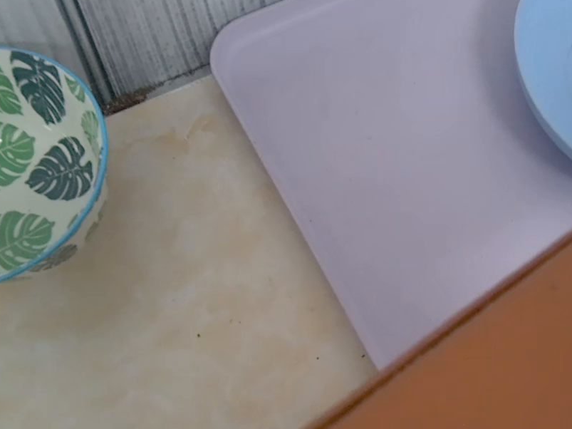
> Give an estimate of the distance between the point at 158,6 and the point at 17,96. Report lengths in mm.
Around 91 millimeters.
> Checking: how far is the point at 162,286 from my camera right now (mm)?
About 291 millimeters.
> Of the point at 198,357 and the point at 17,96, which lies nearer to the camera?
The point at 198,357 is closer.
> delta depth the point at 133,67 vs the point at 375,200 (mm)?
47 millimeters farther.
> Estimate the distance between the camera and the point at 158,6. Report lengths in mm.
Somewhere near 331 millimeters.
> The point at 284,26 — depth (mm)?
Approximately 361 millimeters.
